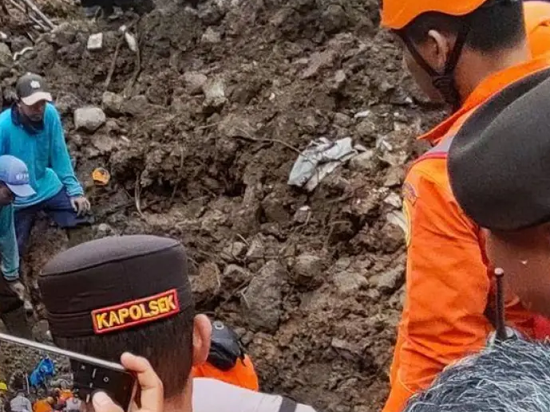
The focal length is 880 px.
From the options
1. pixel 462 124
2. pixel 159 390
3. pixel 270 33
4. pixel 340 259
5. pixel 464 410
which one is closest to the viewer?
pixel 464 410

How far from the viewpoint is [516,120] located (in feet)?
5.37

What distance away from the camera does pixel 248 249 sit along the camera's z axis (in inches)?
224

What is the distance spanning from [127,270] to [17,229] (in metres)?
4.67

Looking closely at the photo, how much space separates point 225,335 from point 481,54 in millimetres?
1368

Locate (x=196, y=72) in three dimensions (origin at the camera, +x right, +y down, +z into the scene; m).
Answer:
(-0.64, -1.11, 7.21)

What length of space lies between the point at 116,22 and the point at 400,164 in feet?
11.7

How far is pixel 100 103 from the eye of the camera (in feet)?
24.2

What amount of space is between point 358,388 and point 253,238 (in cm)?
149

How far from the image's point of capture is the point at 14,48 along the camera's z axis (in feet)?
26.2

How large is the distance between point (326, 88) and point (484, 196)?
472cm

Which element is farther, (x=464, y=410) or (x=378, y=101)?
(x=378, y=101)

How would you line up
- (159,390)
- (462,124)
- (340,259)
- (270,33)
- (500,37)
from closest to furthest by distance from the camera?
(159,390), (462,124), (500,37), (340,259), (270,33)

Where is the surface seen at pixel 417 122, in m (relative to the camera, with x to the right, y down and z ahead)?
(0.90, -0.54, 5.81)

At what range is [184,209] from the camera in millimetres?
6460

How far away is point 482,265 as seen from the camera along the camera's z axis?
2016 mm

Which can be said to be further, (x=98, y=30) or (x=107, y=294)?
(x=98, y=30)

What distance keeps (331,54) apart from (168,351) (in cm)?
487

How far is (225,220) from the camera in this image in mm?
6042

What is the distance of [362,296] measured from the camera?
4930 millimetres

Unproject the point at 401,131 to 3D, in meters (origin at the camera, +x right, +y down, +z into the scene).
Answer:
(0.79, -0.48, 5.76)

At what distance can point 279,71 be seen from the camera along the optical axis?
6.71 meters

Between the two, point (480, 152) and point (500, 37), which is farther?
point (500, 37)
